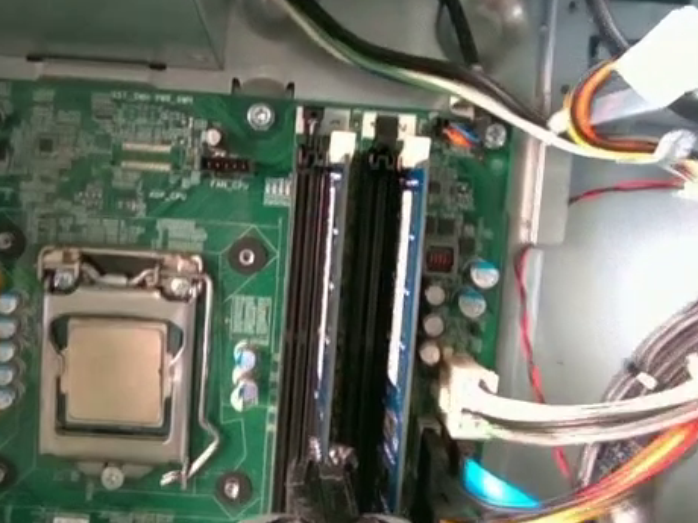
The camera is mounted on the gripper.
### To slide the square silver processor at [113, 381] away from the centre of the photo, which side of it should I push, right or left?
Right.

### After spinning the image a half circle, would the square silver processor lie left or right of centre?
Right.

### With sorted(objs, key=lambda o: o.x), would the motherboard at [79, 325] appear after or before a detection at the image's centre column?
Before.

